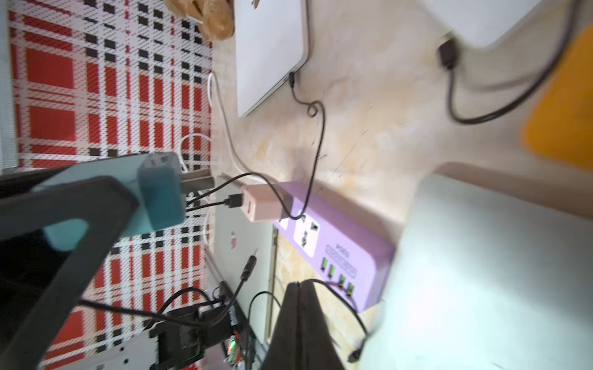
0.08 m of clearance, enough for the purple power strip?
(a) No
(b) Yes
b
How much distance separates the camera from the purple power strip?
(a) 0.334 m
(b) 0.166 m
b
